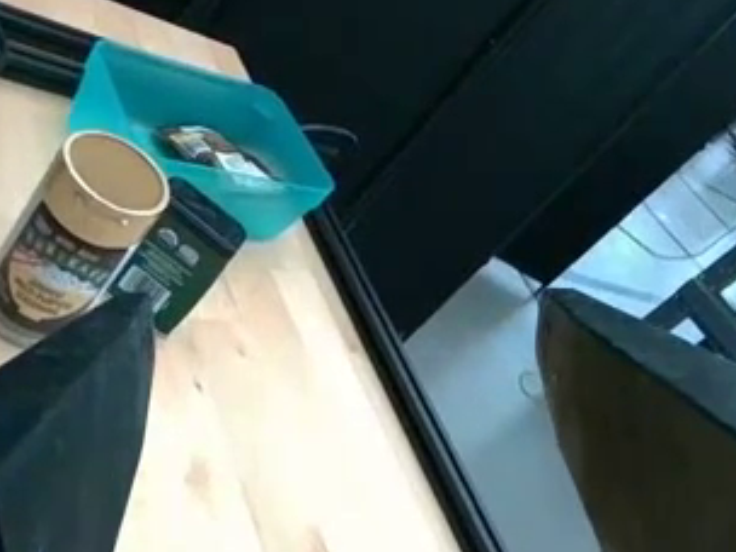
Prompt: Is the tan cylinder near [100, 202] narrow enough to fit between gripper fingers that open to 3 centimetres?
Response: No

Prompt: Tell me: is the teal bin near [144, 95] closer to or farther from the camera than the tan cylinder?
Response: Farther

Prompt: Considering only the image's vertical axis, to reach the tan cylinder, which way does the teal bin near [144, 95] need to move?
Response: Down

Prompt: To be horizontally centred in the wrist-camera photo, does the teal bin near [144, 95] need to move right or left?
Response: Right

